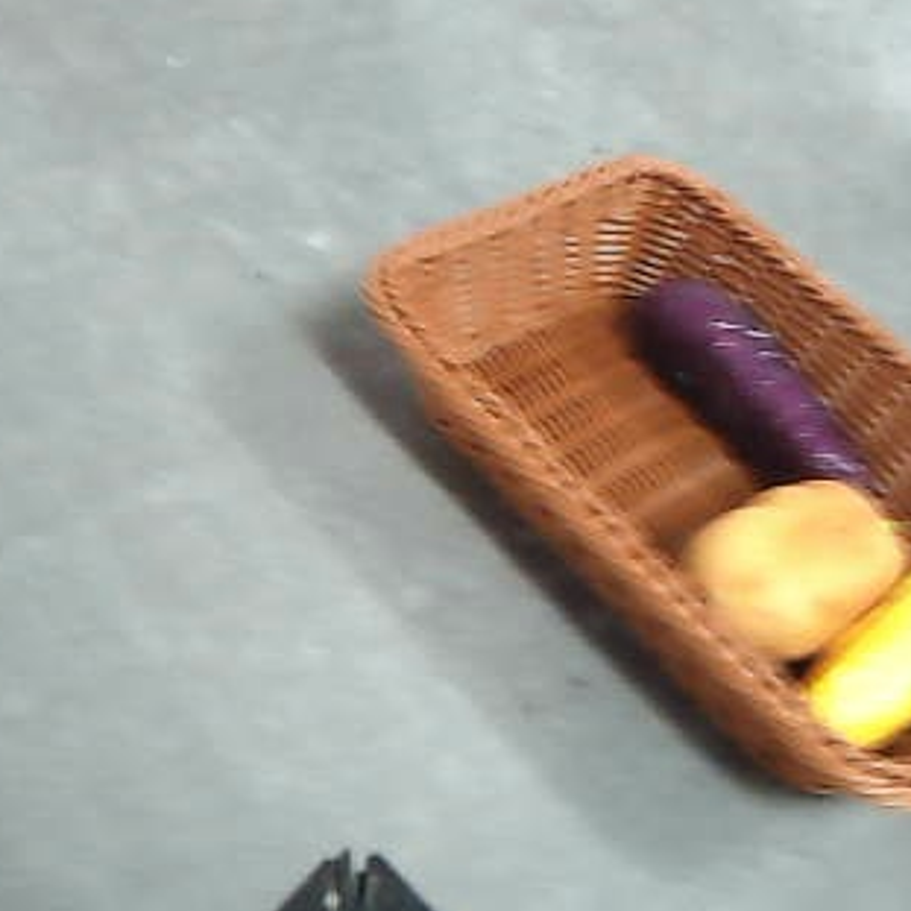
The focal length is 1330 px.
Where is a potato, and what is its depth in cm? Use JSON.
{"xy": [798, 569], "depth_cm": 48.8}
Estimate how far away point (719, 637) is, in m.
0.464
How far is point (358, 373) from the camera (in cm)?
58.7
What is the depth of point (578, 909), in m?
0.453
